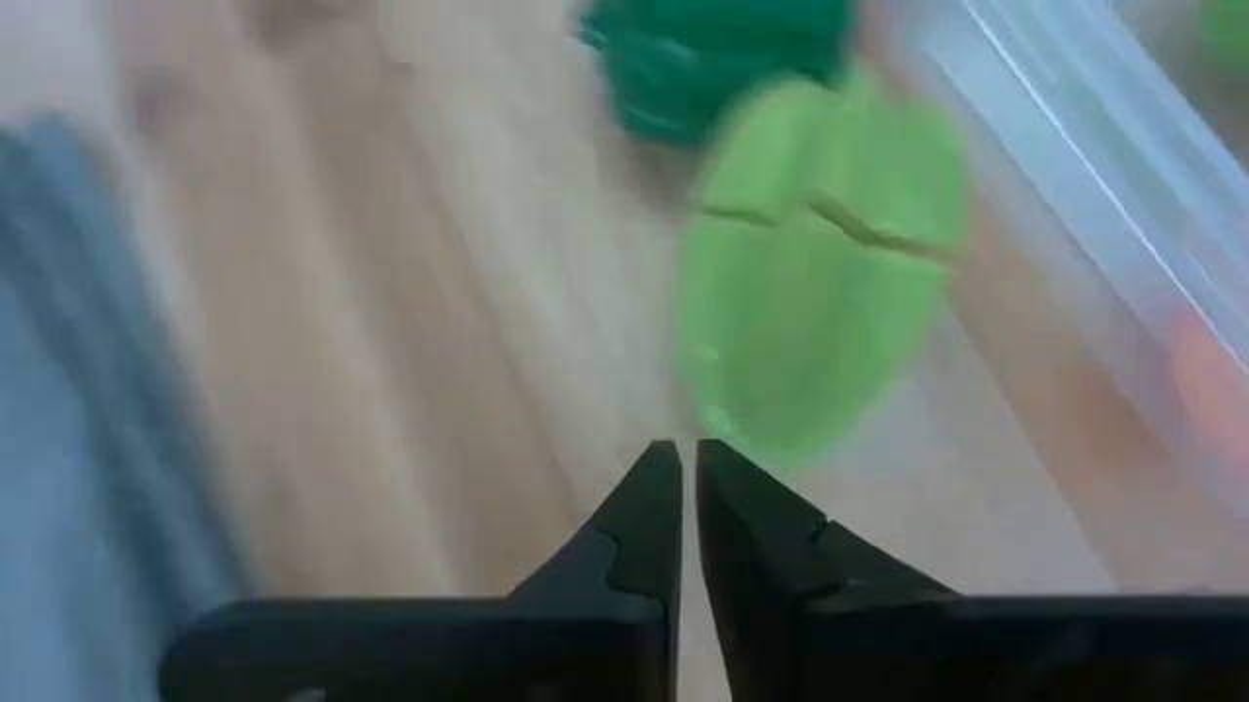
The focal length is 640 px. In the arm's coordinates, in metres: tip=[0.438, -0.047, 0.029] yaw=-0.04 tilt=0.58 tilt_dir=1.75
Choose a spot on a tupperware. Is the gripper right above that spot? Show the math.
Tupperware: at (1093, 215)
Going straight down, the gripper lands at: (697, 466)
Offset right in the image ~ 0.093 m
Offset up in the image ~ 0.057 m
Image right, in the arm's axes = (cos(yaw), sin(yaw)) = (cos(-0.04), sin(-0.04)) = (0.999, -0.040)
Image up, in the arm's axes = (-sin(yaw), cos(yaw)) = (0.040, 0.999)
Move = offset right * image right + offset up * image up = 0.093 * (0.999, -0.040) + 0.057 * (0.040, 0.999) = (0.095, 0.053) m
New position = tip + move = (0.438, -0.047) + (0.095, 0.053) = (0.533, 0.006) m
Distance to move = sqrt(0.095**2 + 0.053**2) = 0.109 m
Lined up (within 0.02 m)? 0.109 >= 0.02, so no
